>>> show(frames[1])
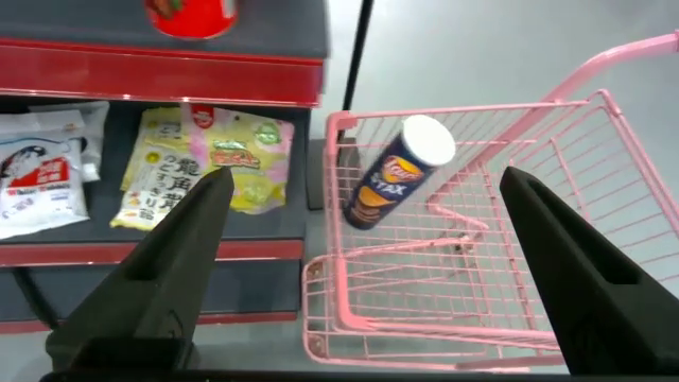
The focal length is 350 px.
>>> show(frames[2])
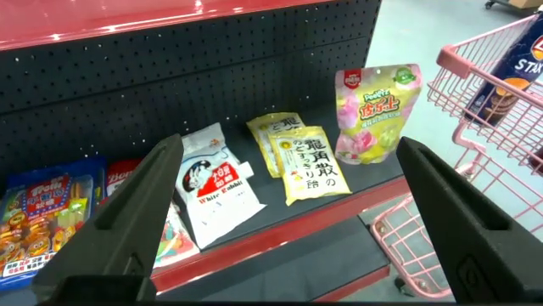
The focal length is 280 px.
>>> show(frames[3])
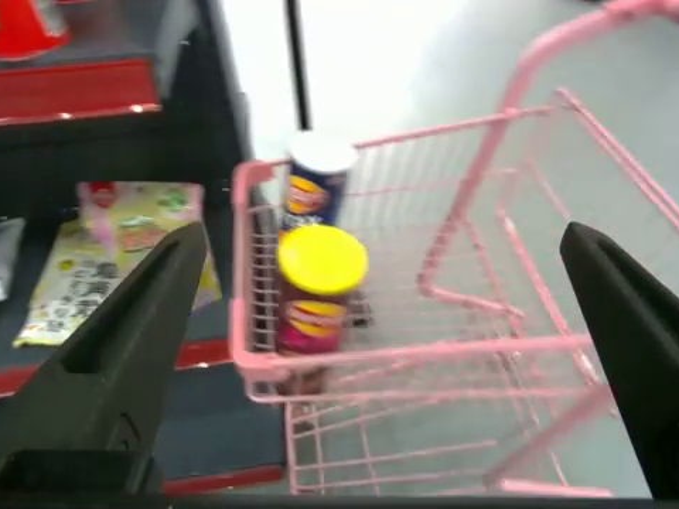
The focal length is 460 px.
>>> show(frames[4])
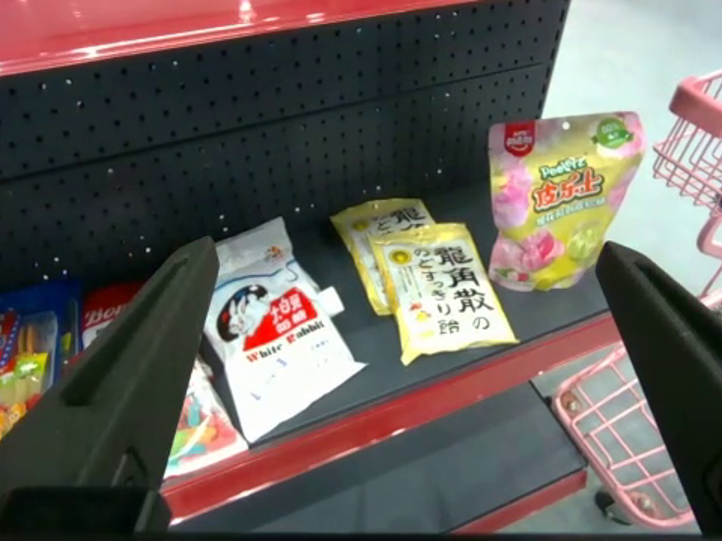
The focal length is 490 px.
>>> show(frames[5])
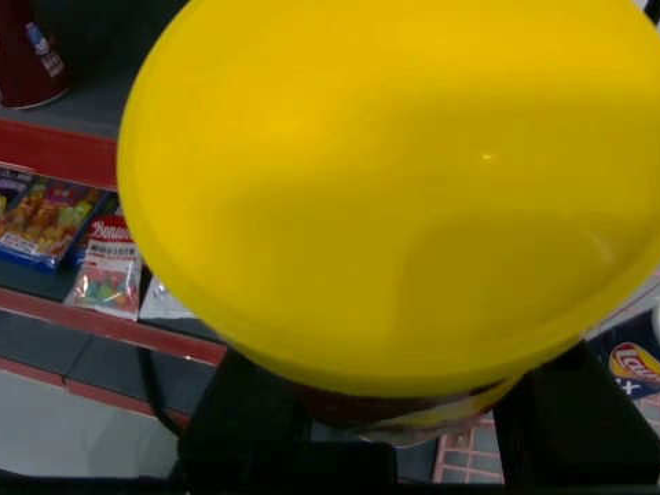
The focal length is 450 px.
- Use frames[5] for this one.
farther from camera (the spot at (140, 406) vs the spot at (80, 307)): the spot at (140, 406)
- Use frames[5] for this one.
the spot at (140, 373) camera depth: 109 centimetres
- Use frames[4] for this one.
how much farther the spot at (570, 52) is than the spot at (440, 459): 158 centimetres
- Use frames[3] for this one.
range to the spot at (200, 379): 106 centimetres
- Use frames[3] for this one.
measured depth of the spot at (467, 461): 104 centimetres
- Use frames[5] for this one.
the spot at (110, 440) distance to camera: 110 centimetres
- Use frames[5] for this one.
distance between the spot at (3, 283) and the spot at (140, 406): 44 centimetres
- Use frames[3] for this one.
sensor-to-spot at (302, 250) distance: 36 centimetres
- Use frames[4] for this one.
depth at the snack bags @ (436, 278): 58 centimetres
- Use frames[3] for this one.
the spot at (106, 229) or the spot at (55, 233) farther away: the spot at (55, 233)
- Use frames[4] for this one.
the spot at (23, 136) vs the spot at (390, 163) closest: the spot at (23, 136)
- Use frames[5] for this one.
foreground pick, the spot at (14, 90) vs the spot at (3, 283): the spot at (14, 90)
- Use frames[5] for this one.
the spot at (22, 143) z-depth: 35 centimetres
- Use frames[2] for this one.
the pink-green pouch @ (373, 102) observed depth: 53 centimetres
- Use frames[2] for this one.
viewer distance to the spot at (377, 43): 231 centimetres
